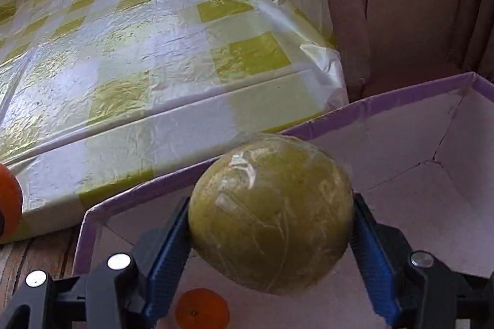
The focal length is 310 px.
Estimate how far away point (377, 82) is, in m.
0.664
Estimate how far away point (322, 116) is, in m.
0.185
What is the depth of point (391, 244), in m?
0.082
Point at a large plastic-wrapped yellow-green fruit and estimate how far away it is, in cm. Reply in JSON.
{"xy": [271, 208], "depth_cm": 8.8}
